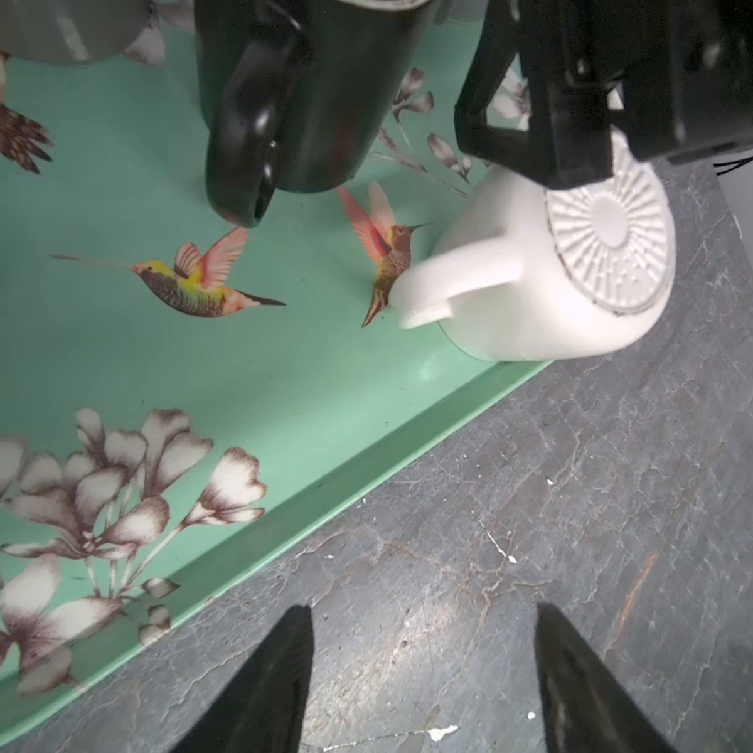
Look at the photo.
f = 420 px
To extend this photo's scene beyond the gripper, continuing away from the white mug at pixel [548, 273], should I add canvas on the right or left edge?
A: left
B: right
A
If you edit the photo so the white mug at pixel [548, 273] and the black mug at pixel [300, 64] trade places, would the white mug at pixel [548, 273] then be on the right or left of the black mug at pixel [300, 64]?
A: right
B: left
B
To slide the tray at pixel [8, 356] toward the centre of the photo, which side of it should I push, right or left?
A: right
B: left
B
